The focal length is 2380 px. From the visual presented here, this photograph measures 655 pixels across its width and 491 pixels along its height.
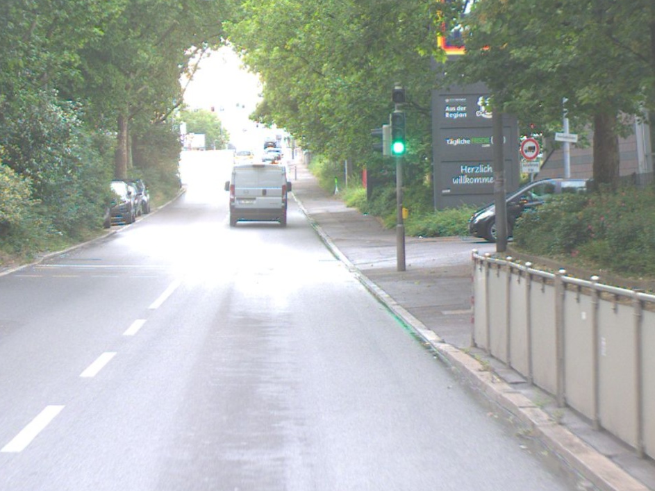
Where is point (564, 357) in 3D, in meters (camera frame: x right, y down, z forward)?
(1.72, 0.80, 17.30)

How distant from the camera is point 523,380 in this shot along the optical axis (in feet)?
60.8

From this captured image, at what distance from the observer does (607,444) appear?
13818mm

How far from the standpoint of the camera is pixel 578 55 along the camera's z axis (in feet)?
140

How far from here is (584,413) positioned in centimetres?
1588

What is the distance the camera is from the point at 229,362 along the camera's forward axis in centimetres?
2182

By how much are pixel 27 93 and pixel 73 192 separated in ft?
11.6

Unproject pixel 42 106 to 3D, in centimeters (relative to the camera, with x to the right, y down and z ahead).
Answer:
(-713, -344, 5930)

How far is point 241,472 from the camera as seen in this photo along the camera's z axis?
43.3 ft

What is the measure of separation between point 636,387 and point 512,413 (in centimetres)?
464

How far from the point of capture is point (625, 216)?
4178cm

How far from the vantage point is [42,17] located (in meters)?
53.3

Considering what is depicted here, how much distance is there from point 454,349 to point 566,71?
19.6 m

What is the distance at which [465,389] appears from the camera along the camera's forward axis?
1887cm

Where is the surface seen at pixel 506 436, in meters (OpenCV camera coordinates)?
(1.13, 1.19, 15.01)
